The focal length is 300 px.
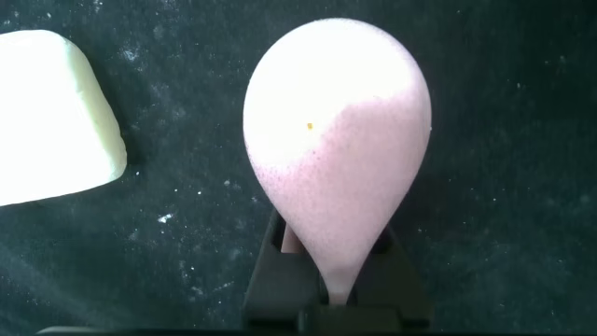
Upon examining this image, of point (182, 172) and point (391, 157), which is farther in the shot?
point (182, 172)

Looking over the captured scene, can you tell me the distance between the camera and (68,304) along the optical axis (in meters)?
0.176

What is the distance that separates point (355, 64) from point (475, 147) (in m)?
0.078

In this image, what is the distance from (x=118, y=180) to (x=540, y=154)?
187mm

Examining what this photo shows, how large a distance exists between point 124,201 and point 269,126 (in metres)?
0.106

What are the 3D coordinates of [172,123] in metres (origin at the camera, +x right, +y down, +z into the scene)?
(-0.054, -0.021, 0.130)

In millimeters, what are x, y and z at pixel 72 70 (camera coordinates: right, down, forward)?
(-82, -37, 109)

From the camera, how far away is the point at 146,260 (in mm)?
162

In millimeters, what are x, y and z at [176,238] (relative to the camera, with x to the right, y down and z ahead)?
(-61, 34, 155)

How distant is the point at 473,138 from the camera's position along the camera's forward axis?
0.123 metres

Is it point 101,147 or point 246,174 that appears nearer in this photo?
point 101,147

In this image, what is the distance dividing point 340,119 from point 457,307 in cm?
14.1

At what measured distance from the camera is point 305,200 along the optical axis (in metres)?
0.080

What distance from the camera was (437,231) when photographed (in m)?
0.141

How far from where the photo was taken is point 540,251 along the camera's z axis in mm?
141

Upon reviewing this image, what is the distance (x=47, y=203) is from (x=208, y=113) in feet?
0.326

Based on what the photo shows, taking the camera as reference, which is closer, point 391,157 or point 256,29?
point 391,157

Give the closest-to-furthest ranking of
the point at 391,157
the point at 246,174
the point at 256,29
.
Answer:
the point at 391,157, the point at 256,29, the point at 246,174

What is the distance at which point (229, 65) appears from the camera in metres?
0.119

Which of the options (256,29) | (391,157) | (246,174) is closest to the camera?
(391,157)

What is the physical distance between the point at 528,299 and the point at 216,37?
193 mm

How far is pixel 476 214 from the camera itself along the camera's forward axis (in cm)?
13.6

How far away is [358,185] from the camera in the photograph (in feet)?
0.252
